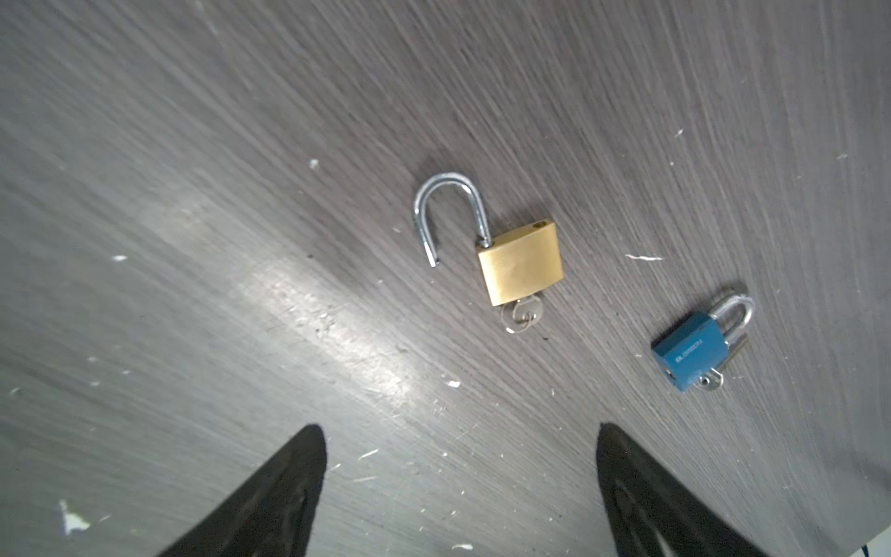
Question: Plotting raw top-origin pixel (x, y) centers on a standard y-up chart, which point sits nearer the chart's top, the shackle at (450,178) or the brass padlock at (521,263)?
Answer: The brass padlock.

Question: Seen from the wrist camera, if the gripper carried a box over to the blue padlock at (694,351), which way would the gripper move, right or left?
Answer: Right.

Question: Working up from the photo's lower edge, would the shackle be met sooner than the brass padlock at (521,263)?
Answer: No.

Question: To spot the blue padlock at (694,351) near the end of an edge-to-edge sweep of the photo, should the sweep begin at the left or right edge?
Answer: Left.

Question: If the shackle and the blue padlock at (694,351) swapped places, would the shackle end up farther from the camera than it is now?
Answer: Yes.

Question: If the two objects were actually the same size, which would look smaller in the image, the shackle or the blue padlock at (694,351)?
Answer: The blue padlock.

